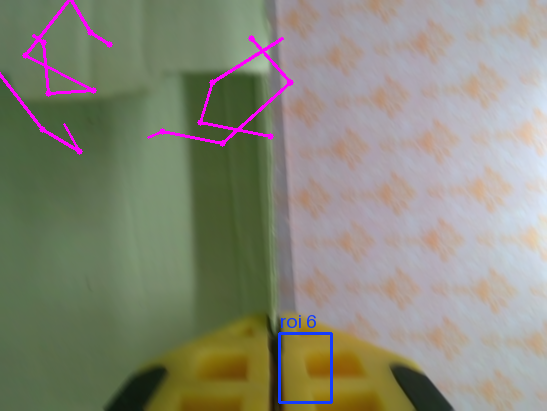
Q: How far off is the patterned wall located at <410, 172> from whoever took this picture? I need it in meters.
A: About 0.489 meters.
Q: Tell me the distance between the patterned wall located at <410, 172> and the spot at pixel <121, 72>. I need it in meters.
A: About 0.460 meters.
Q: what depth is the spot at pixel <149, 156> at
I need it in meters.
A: About 0.110 meters.
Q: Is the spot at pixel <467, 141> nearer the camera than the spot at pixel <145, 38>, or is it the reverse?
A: The spot at pixel <145, 38>.
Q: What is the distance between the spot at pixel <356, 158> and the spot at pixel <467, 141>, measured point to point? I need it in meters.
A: About 0.154 meters.
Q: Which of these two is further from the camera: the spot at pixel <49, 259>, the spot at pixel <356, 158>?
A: The spot at pixel <356, 158>.
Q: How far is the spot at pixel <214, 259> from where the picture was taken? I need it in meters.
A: About 0.122 meters.
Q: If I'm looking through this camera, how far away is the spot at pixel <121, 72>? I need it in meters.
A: About 0.098 meters.
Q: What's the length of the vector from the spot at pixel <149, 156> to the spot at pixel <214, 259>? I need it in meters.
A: About 0.042 meters.
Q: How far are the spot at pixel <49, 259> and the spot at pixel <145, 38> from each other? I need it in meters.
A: About 0.073 meters.
